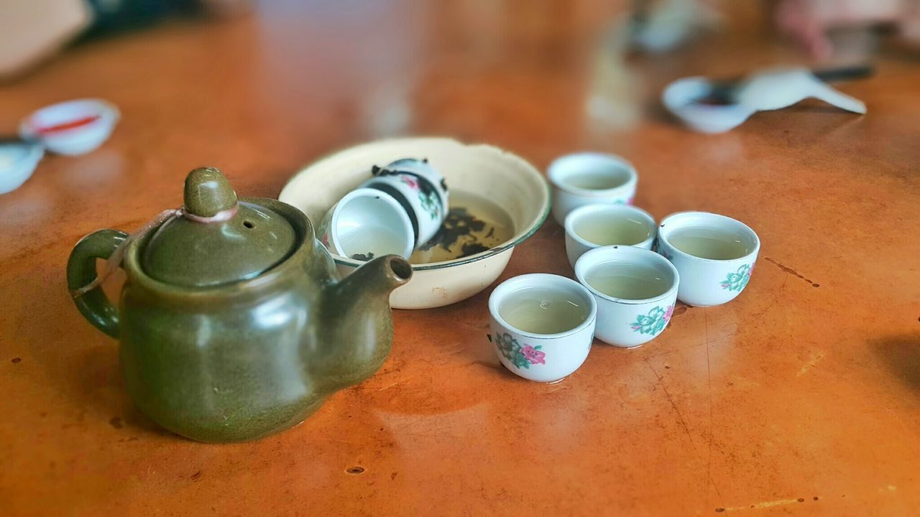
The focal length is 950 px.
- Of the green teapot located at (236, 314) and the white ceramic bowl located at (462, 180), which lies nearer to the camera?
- Pretty sure it's the green teapot.
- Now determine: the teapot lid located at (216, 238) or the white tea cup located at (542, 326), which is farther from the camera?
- Probably the white tea cup.
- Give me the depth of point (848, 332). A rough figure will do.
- It's about 55 cm away.
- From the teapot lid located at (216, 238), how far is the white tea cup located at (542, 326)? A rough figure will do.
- The distance is about 19 cm.
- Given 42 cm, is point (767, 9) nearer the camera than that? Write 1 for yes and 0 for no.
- 0
